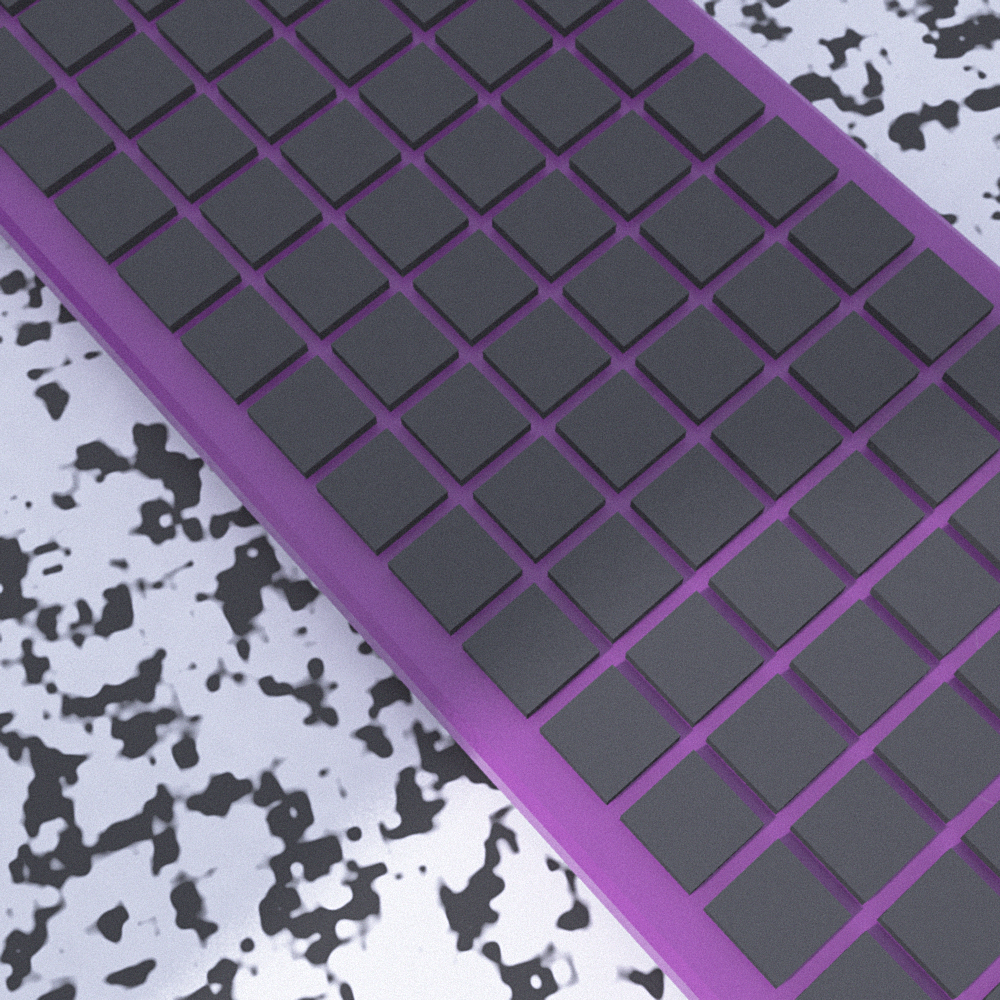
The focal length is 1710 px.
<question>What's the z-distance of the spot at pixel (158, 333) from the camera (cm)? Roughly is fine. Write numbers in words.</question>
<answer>thirty-one centimetres</answer>
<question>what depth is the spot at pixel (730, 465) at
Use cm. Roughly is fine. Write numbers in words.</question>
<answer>thirty centimetres</answer>
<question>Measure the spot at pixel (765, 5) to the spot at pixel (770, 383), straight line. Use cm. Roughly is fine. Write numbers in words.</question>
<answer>nine centimetres</answer>
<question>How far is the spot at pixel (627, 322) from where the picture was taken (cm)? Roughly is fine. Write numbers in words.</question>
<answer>thirty centimetres</answer>
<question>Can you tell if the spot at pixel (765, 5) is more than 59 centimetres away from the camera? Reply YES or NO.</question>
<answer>NO</answer>
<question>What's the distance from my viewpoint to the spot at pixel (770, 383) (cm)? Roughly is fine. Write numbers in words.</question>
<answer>thirty centimetres</answer>
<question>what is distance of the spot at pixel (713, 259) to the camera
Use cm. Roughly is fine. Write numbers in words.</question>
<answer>thirty-one centimetres</answer>
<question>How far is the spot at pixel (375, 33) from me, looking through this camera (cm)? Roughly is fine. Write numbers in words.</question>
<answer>thirty-three centimetres</answer>
